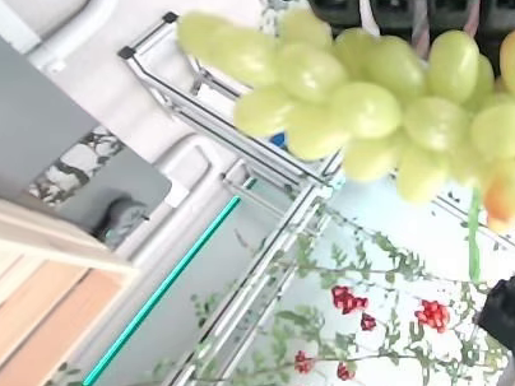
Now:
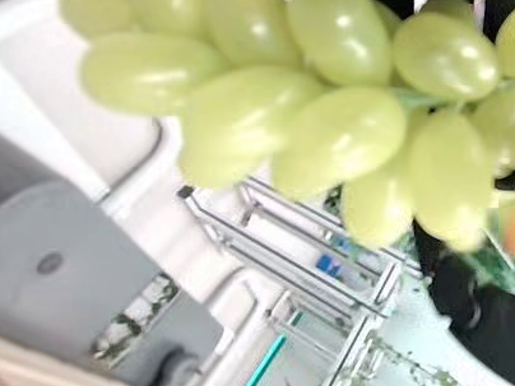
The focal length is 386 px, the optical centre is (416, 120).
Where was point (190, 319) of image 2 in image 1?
[136, 172]
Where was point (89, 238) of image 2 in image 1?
[17, 87]
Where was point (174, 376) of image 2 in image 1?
[120, 219]
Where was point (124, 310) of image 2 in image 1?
[65, 159]
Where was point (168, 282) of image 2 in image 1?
[115, 139]
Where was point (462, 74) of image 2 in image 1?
moved
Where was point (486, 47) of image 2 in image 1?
moved
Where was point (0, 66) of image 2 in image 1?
out of view
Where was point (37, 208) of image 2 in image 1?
out of view
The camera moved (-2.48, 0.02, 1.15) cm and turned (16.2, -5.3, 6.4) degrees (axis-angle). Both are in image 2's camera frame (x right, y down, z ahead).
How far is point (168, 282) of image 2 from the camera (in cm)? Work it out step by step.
In image 1: (115, 139)
Lens distortion: small
Corrected for the turn = (115, 139) rotated by (-16.2, 5.3, -6.4) degrees = (161, 280)
Disparity in x = 161 - 168 = -7 px, too small to triangulate
Depth by eye ~ 59.9 cm
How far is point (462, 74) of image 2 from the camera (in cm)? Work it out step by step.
In image 1: it moved, so can't triangulate
Depth by eye ~ 9.2 cm
